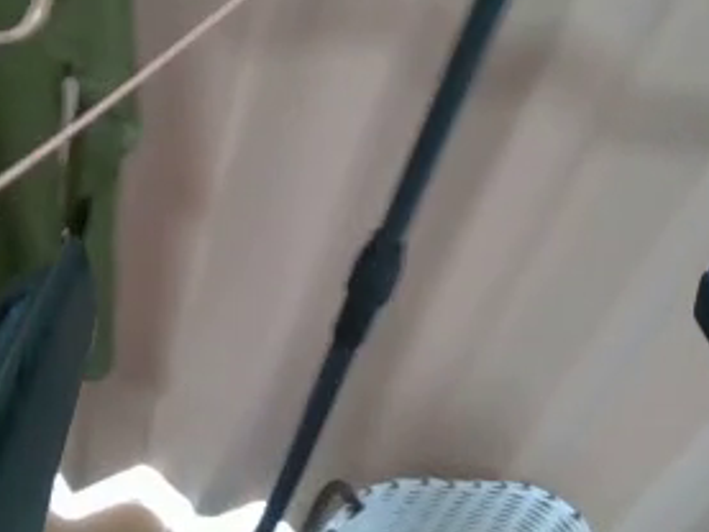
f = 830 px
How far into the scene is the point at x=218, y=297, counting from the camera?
1.002 metres
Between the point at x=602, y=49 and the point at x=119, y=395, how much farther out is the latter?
0.352 metres
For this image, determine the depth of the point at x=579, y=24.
0.766 metres
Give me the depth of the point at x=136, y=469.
1.216 metres
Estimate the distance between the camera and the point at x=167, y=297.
1.004 metres
